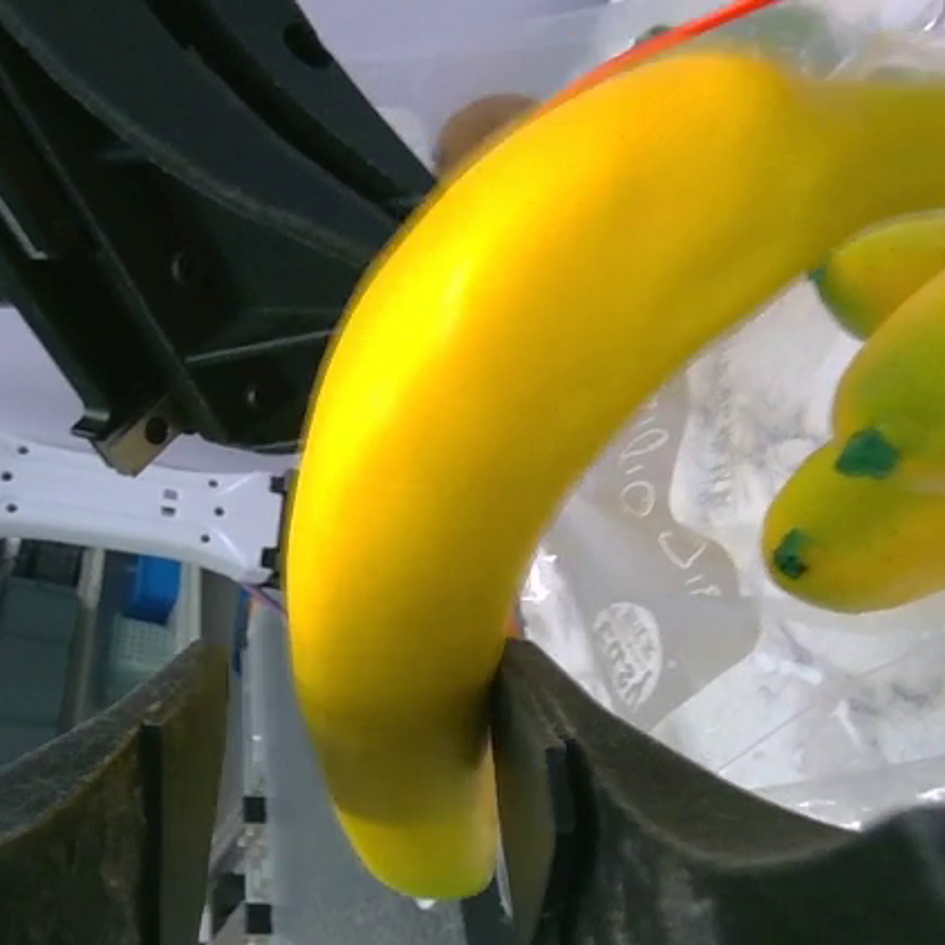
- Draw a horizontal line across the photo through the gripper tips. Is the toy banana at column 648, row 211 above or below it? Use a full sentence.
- In the photo, the toy banana at column 648, row 211 is above the gripper tips.
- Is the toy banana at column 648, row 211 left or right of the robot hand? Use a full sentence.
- With the gripper as reference, the toy banana at column 648, row 211 sits to the right.
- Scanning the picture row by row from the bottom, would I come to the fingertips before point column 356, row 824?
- No.
